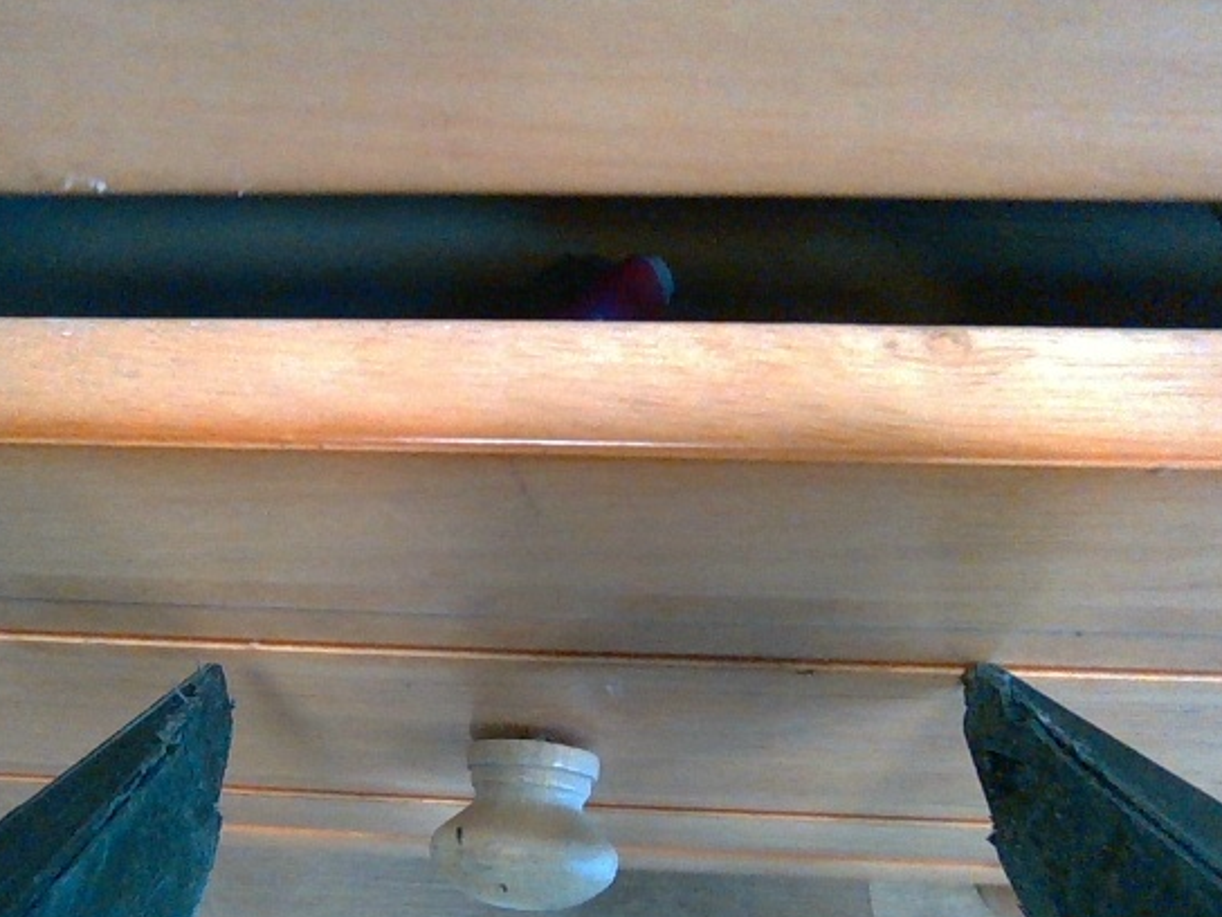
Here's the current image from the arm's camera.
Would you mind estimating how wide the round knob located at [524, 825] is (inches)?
Maybe 0.8 inches.

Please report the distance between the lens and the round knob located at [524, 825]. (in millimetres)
Depth: 115 millimetres.

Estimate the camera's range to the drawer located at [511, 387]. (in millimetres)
Estimated at 68 millimetres.

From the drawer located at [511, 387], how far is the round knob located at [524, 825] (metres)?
roughly 0.070 metres

